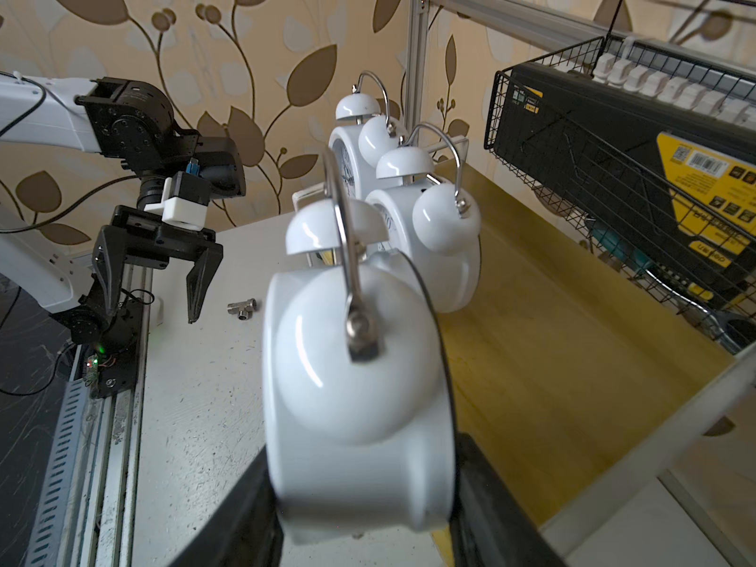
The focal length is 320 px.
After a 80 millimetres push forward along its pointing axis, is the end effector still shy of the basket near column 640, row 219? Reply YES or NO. YES
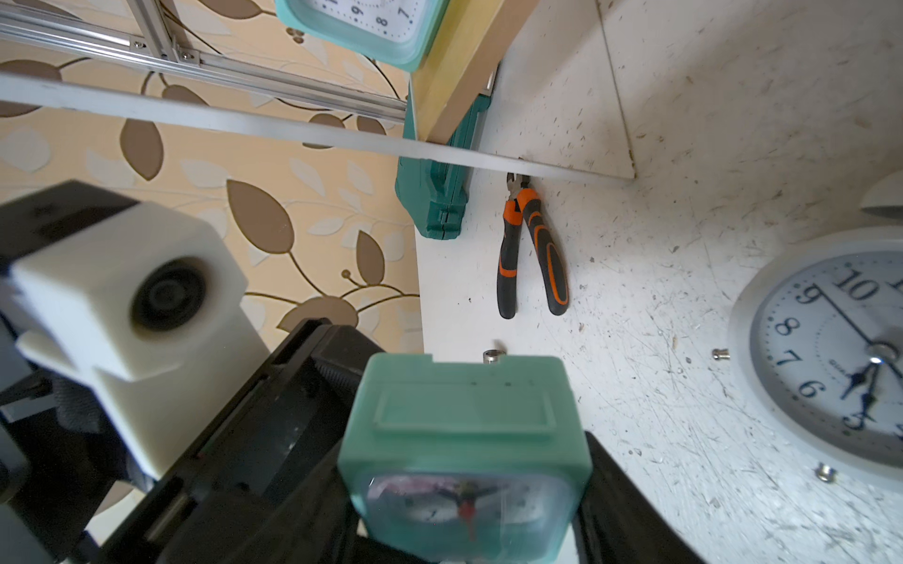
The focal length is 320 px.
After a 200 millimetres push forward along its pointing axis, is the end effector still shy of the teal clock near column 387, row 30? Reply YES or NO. NO
